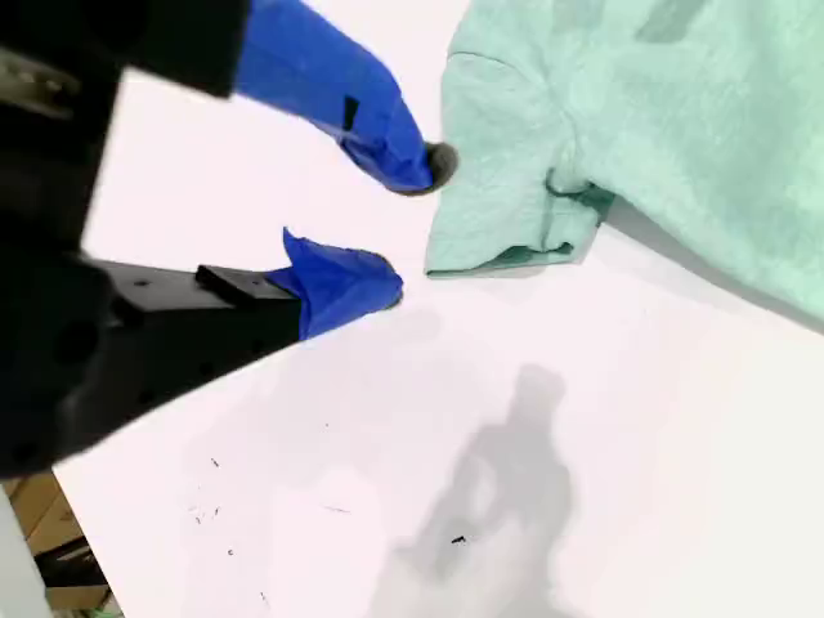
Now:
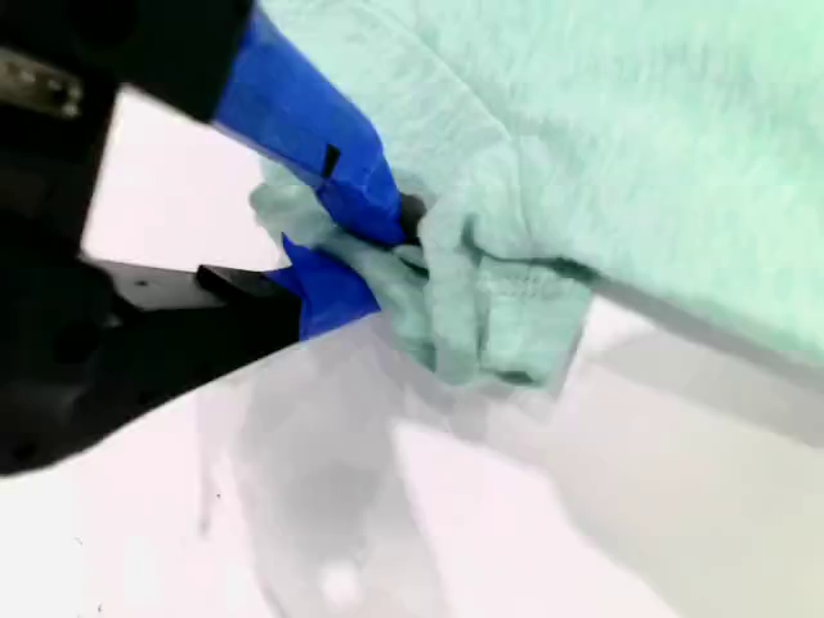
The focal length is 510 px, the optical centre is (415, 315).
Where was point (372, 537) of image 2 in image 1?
[400, 463]
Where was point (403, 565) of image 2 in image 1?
[415, 479]
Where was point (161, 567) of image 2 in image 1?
[250, 492]
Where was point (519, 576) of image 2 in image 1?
[480, 478]
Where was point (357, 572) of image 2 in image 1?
[386, 487]
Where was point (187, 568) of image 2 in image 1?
[269, 492]
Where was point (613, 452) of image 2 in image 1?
[535, 406]
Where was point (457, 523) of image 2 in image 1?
[451, 450]
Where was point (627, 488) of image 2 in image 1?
[539, 424]
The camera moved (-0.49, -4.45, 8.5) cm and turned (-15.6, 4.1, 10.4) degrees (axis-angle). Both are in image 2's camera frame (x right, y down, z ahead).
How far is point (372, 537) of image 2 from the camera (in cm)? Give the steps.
In image 1: (400, 463)
Lens distortion: small
Without the rotation = (400, 463) rotated by (15.6, -4.1, -10.4) degrees = (378, 325)
Disparity in y = 325 - 537 = -212 px
Pixels from centre = 325 - 315 = 10 px
Depth = (focal length × move down - pixels from centre × move ahead) / disparity = (510 × (-4.45) - 10 × 8.5) / (-212) = (-2269.5 - 85) / (-212) = -2354.5 / (-212) = 11.1 cm
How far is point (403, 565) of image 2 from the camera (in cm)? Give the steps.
In image 1: (415, 479)
Lens distortion: small
Without the rotation = (415, 479) rotated by (15.6, -4.1, -10.4) degrees = (395, 336)
Disparity in y = 336 - 565 = -229 px
Pixels from centre = 336 - 315 = 21 px
Depth = (focal length × move down - pixels from centre × move ahead) / disparity = (510 × (-4.45) - 21 × 8.5) / (-229) = (-2269.5 - 178.5) / (-229) = -2448 / (-229) = 10.7 cm
